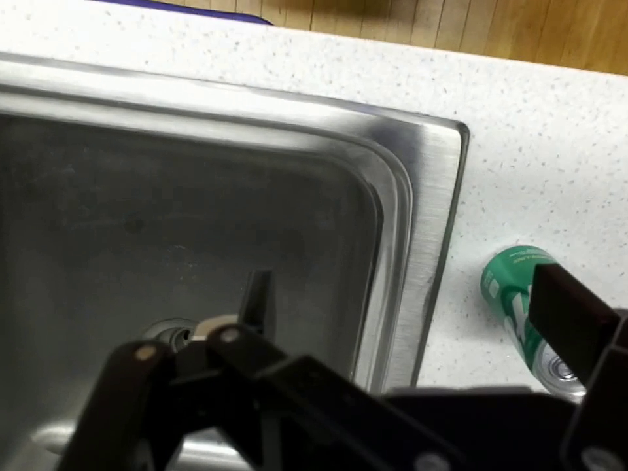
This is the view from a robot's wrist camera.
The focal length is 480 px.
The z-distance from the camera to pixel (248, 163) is 463 mm.
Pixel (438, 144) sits 330 mm from the camera.
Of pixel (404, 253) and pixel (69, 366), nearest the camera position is pixel (404, 253).
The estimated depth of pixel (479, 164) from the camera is 345 mm.
